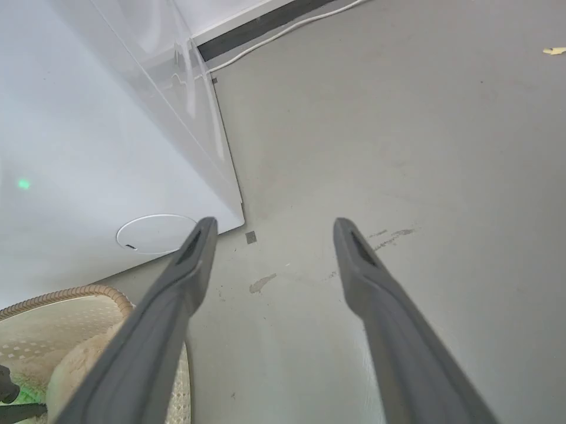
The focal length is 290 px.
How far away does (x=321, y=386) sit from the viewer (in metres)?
0.361

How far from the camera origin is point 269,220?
48.9cm

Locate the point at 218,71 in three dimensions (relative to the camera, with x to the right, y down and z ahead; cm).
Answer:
(-16.8, -36.4, 73.0)

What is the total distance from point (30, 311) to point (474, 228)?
1.944 feet

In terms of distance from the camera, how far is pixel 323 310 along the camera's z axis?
403 mm

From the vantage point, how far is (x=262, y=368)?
15.19 inches

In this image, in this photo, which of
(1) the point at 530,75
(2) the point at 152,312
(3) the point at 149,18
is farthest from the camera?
(1) the point at 530,75

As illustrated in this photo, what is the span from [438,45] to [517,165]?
29.9cm

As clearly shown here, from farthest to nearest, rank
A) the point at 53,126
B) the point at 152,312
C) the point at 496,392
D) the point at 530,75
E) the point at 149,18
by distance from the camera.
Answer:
the point at 530,75, the point at 149,18, the point at 496,392, the point at 53,126, the point at 152,312

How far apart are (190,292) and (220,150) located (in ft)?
1.450

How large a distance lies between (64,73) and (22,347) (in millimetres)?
421

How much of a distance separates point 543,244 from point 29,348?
729mm

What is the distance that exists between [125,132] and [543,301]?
1.613 feet

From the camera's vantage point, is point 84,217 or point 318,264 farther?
point 318,264

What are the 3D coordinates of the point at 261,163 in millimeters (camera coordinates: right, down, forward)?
(-42, -94, 550)

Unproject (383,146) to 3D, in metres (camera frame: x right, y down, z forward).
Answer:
(0.170, -0.111, 0.499)

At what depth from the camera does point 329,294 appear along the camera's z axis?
1.350 ft

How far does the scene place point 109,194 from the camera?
0.310 m

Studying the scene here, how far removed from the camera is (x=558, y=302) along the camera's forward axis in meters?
0.338

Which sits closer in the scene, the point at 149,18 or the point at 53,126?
the point at 53,126

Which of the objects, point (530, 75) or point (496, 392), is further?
point (530, 75)

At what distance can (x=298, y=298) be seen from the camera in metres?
0.419

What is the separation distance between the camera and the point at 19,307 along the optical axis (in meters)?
0.329
